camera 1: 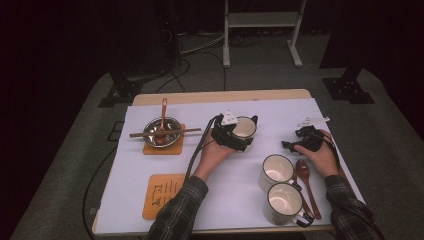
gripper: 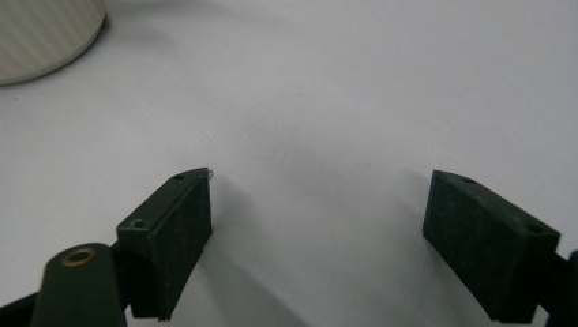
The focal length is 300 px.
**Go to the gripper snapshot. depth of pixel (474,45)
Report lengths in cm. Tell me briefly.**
I'd estimate 15.0 cm.

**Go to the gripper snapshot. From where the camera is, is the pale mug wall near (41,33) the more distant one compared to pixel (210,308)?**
yes

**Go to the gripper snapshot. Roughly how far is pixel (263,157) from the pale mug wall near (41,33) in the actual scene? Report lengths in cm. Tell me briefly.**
Approximately 10.1 cm.

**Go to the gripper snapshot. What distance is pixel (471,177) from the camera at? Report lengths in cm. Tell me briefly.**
Estimated at 11.2 cm.

